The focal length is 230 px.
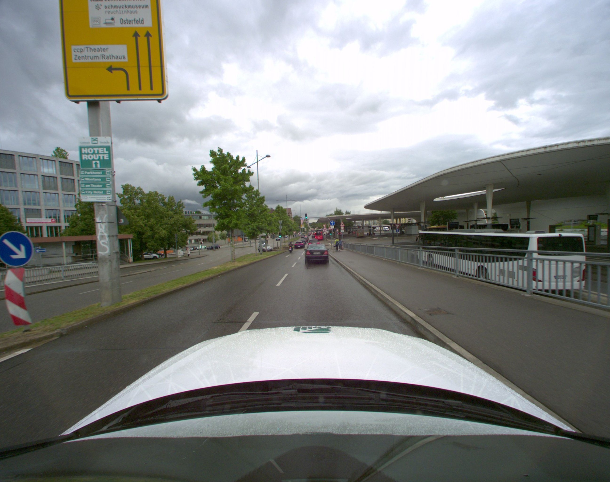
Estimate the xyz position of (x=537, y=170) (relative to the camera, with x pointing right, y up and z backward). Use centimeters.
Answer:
(1467, 439, -1468)

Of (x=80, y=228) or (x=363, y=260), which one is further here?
(x=80, y=228)

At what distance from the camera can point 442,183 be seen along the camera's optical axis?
19.6m

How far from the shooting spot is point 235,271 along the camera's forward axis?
12316mm

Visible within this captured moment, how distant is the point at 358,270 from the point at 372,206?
32.3 metres

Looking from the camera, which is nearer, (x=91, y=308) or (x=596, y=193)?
(x=91, y=308)

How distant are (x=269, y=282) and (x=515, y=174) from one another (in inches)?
711

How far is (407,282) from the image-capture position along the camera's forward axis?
715 cm

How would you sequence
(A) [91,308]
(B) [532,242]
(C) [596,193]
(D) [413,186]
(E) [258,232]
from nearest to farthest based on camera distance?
(A) [91,308] → (B) [532,242] → (D) [413,186] → (E) [258,232] → (C) [596,193]

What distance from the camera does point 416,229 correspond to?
3016 inches

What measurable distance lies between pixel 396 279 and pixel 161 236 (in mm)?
34487

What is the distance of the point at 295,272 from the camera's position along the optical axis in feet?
37.1

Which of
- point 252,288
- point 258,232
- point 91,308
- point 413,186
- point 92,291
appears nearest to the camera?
point 91,308

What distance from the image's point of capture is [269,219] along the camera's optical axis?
32.3 metres

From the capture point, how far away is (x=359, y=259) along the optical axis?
15806mm

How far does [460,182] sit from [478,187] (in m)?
3.29

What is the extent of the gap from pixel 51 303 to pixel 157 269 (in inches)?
602

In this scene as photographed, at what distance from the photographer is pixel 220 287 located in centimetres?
796

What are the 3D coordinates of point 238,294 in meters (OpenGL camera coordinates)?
(-2.07, -1.58, -6.62)

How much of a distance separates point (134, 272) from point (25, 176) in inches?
2176

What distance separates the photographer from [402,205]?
3643 centimetres

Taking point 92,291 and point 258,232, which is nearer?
point 92,291

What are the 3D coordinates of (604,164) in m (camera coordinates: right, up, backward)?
(17.74, 4.45, -13.69)
